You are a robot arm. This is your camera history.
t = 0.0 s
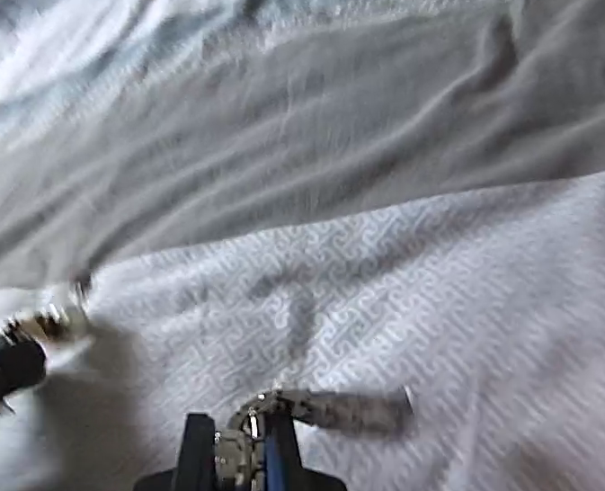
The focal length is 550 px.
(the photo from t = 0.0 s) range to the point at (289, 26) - 33.8 centimeters.
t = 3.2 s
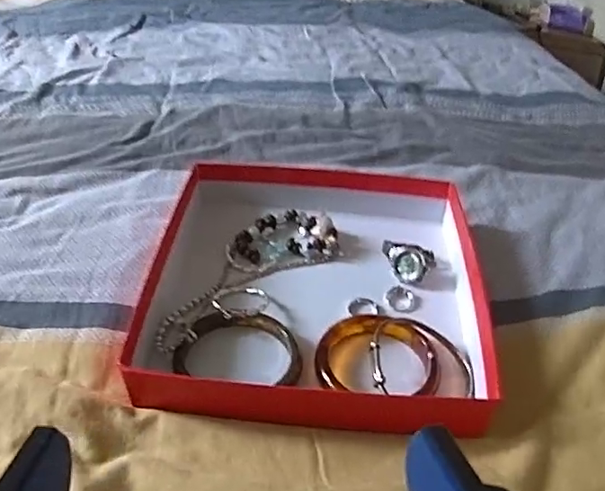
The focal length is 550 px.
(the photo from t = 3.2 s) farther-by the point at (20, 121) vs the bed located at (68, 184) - 11.3 centimeters.
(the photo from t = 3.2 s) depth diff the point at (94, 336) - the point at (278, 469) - 6.1 centimeters.
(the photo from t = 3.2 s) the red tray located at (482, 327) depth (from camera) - 31.9 centimeters.
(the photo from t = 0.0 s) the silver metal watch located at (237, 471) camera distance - 10.7 centimeters.
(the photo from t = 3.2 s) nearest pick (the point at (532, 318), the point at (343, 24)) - The point at (532, 318).
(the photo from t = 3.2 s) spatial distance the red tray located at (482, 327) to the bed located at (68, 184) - 37.5 centimeters.
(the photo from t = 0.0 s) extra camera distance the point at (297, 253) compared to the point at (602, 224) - 4.6 centimeters.
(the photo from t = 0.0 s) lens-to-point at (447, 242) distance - 18.6 centimeters.
